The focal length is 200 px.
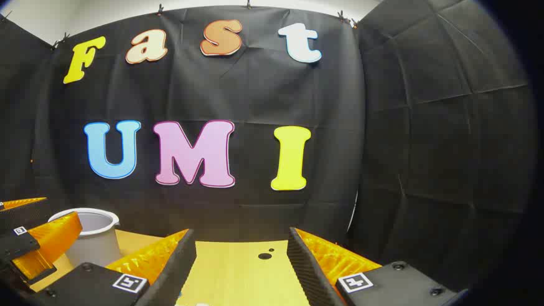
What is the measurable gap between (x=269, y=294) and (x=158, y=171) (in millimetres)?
707

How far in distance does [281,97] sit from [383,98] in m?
0.469

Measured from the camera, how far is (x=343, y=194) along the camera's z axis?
0.869 meters

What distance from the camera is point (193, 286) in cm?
45.0

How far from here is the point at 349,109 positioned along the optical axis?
866mm

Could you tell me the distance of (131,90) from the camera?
29.65 inches

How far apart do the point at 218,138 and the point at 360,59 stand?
0.864 m

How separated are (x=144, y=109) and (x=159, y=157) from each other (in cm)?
26.9

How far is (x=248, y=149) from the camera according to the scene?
819mm

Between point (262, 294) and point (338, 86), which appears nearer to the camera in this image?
point (262, 294)

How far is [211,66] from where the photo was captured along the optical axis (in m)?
0.814

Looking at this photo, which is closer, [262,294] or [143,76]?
[262,294]

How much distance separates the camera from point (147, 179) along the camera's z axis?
2.485 ft

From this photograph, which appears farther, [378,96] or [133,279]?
[378,96]

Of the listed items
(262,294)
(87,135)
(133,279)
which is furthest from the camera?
(87,135)

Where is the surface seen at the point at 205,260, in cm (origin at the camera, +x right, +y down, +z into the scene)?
(-23.6, 47.2, 62.9)

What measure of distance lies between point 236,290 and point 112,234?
407mm

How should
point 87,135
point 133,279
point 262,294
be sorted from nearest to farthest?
1. point 133,279
2. point 262,294
3. point 87,135

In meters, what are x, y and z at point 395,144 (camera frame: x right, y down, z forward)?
(0.509, -0.036, 0.703)

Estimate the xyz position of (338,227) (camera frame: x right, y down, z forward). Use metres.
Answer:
(0.335, 0.408, 0.877)

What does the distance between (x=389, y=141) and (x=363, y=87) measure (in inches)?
13.42

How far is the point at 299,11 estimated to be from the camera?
91.2 cm

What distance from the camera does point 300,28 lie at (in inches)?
34.81
